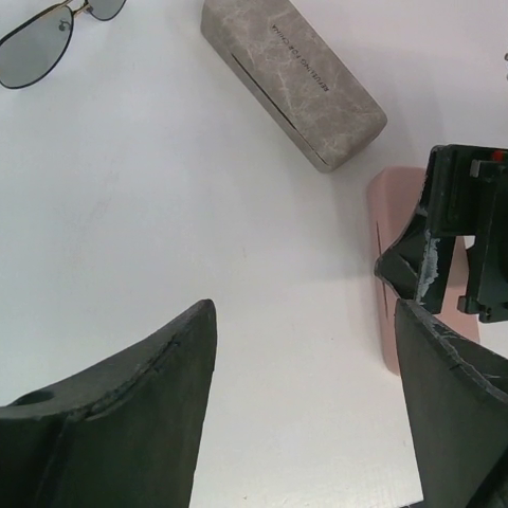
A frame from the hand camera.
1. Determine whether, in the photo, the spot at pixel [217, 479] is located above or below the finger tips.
The spot at pixel [217, 479] appears below the finger tips in the photo.
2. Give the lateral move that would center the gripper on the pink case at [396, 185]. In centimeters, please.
6.9 centimeters right, approximately.
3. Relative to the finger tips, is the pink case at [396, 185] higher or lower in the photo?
The pink case at [396, 185] is higher in the photo.
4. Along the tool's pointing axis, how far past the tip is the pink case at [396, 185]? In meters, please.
About 0.186 meters, forward only.
